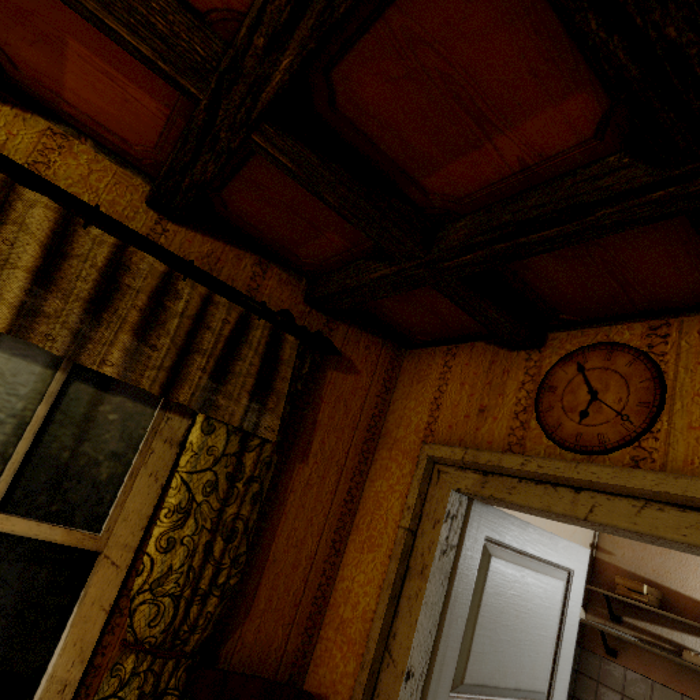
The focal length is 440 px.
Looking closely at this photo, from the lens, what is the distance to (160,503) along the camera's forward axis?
1.80 meters

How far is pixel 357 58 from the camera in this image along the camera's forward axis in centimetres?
112

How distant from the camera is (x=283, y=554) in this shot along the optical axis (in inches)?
83.2

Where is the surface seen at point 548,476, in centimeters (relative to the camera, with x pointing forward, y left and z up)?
(165, -74, -48)

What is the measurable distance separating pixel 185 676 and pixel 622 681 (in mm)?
3389

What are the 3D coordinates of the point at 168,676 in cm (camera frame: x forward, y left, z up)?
(163, 71, -129)

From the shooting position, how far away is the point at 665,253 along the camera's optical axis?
4.64ft

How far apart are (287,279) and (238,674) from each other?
180cm

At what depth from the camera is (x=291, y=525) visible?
215cm

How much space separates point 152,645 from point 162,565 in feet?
1.00

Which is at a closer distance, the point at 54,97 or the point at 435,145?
the point at 435,145

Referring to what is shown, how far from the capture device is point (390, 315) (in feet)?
7.96

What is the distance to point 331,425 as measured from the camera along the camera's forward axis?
2.35m

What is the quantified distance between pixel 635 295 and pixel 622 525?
2.63 ft

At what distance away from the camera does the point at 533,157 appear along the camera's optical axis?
4.06ft

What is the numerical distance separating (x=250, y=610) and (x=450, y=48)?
7.37ft

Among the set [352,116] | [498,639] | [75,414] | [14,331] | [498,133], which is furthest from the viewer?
[498,639]

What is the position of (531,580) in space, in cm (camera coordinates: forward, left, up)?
(223, -92, -118)

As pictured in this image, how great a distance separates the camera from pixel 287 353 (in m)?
1.99

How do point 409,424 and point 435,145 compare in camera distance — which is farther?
point 409,424

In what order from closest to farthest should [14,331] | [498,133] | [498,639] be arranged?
[498,133] < [14,331] < [498,639]

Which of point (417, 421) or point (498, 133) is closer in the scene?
point (498, 133)

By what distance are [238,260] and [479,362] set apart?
1289 millimetres
